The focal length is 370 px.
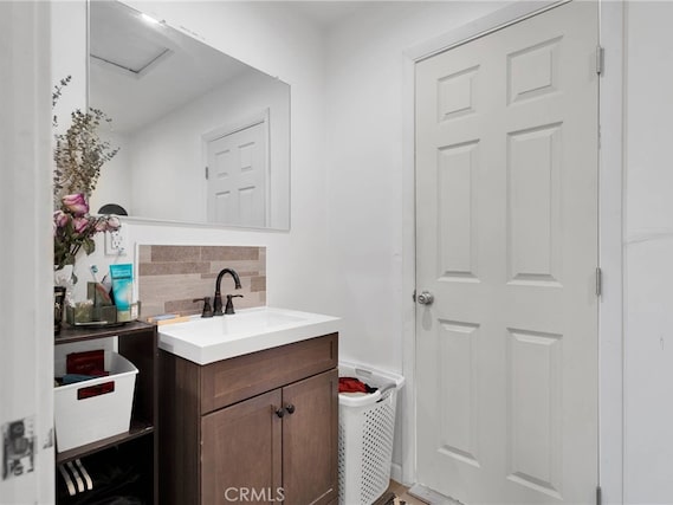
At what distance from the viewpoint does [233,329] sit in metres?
1.64

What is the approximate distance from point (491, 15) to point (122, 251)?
1.83 m

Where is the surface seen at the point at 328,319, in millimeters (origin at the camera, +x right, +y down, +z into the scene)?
(-37, 286, 1584)

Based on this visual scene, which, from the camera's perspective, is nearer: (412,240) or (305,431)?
(305,431)

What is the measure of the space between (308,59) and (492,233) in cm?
144

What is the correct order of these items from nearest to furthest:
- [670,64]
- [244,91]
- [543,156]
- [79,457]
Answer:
[79,457], [670,64], [543,156], [244,91]

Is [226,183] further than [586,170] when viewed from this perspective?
Yes

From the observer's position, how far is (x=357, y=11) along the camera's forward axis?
6.88ft

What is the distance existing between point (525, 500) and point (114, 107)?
7.56 feet

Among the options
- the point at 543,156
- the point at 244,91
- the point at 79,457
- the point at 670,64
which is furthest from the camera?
the point at 244,91

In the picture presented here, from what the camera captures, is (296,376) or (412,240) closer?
(296,376)

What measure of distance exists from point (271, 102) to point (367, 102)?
53 centimetres

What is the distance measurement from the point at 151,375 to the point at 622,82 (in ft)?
6.31

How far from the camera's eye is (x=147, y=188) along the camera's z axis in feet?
4.91

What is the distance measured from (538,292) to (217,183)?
148cm

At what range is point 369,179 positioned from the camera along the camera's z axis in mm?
2070

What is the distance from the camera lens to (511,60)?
64.1 inches

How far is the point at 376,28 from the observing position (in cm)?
204

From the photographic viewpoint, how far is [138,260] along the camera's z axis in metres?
1.45

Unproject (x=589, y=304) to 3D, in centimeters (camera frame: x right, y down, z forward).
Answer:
(97, 20, 146)

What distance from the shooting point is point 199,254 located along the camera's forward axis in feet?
5.43

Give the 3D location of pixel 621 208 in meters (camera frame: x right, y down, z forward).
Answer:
(1.03, -0.16, 1.38)

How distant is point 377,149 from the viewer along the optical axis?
2033mm
